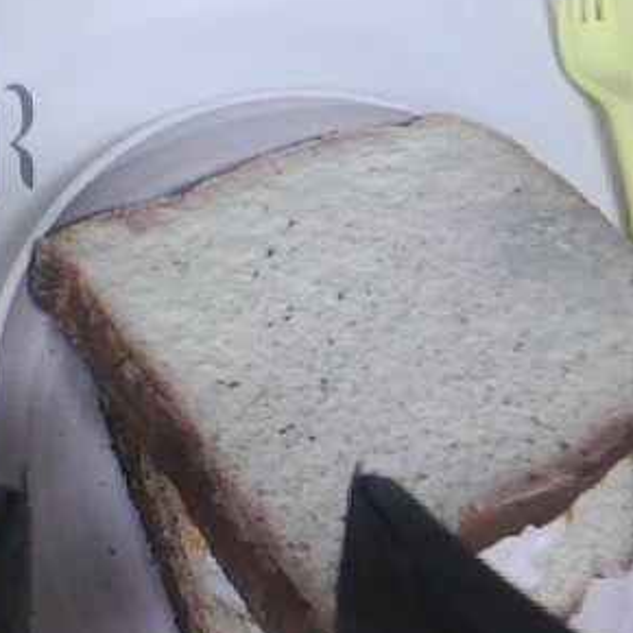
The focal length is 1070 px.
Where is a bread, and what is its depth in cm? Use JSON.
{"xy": [391, 300], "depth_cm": 24.2}
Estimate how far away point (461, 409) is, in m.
0.23
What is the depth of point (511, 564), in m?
0.25
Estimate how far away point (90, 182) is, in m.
0.26
